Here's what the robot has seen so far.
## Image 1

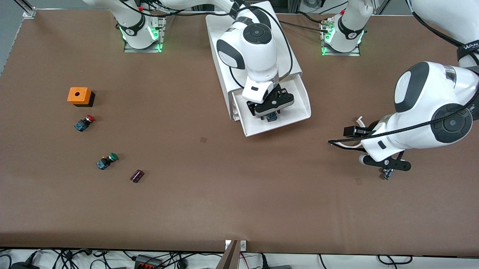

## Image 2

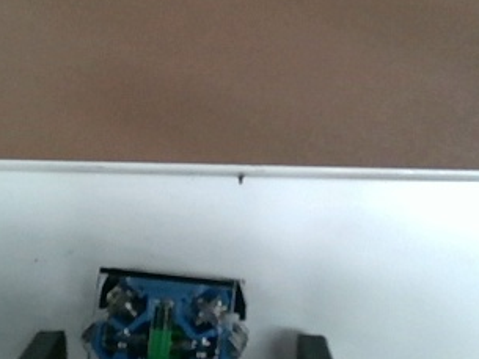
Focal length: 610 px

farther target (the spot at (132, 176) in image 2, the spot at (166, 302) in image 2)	The spot at (132, 176) in image 2
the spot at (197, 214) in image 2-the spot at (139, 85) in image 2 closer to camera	The spot at (197, 214) in image 2
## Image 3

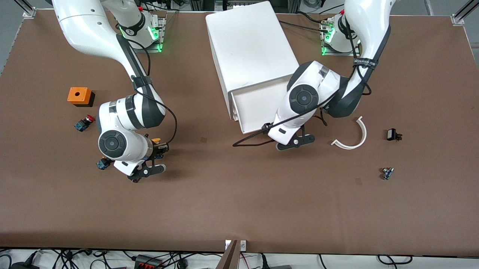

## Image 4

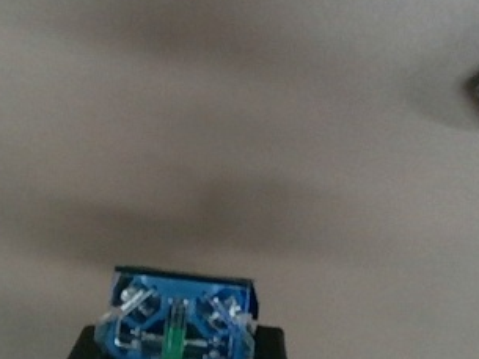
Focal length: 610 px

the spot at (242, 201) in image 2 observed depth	17.0 cm
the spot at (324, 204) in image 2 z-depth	16.7 cm
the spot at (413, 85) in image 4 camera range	22.5 cm
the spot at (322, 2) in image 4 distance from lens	21.4 cm
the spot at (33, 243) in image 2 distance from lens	17.7 cm
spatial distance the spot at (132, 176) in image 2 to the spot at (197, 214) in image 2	2.2 cm
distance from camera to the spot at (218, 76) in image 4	22.4 cm
